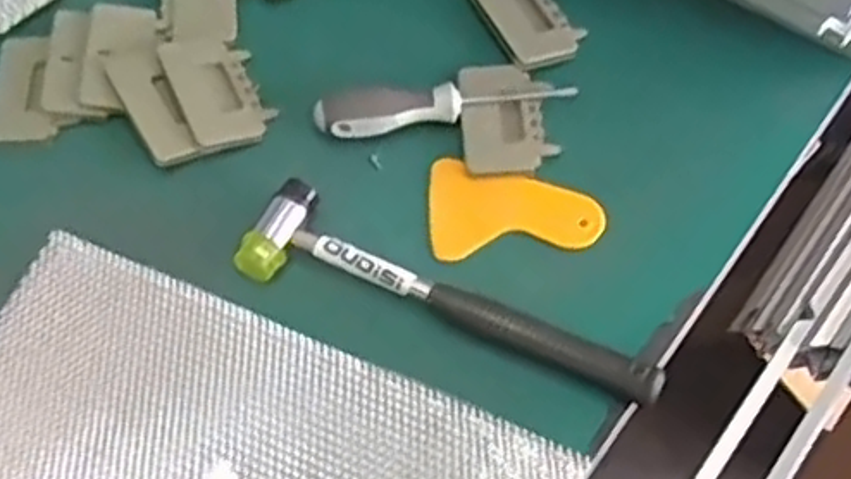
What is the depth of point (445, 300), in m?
0.526
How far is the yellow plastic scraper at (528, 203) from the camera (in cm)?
58.6
